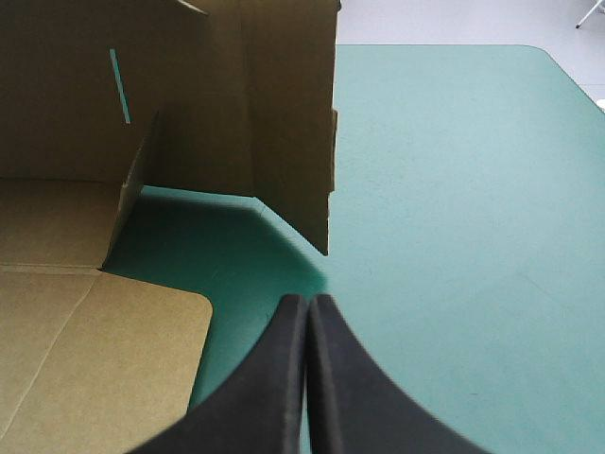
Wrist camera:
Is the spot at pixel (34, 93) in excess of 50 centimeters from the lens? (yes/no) No
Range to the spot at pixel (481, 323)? The range from the camera to the spot at pixel (481, 323) is 31.3 centimeters.
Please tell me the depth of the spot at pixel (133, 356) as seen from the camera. Seen from the camera, the spot at pixel (133, 356) lies at a depth of 29.2 centimeters.
